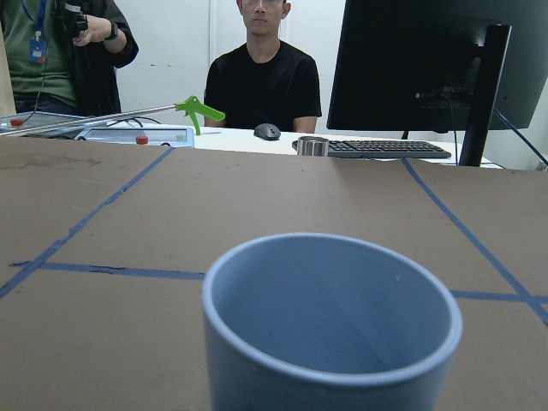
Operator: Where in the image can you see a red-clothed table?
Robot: not found
Operator: Give the pixel coordinates of any cup.
Robot: (330,334)
